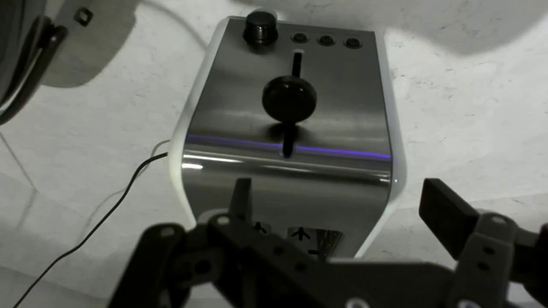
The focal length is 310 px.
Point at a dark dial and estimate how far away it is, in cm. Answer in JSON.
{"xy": [260, 28], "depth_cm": 24.8}
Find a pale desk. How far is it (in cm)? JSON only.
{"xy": [466, 119], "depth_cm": 37.9}
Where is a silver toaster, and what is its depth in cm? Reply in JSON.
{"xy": [334, 128], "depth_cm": 20.8}
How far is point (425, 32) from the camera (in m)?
0.299
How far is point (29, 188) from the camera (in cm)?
65.4
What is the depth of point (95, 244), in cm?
78.9
